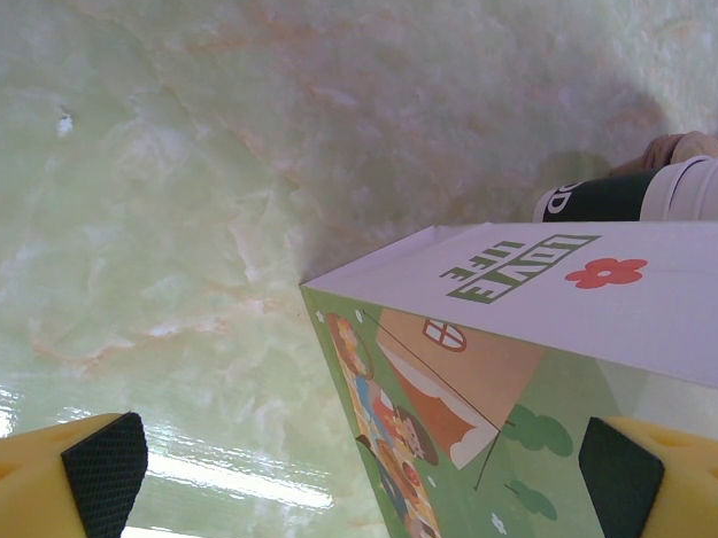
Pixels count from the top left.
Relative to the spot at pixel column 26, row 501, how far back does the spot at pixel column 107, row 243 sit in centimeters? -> 16.0 cm
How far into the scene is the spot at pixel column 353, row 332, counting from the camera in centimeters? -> 22.8 cm
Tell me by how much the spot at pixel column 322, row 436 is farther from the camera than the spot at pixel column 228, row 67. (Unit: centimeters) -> 4.7 cm
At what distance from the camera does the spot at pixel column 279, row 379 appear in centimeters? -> 27.4 cm
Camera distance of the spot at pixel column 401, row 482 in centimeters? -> 25.2 cm
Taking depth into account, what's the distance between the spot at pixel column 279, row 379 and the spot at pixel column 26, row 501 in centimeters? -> 21.4 cm
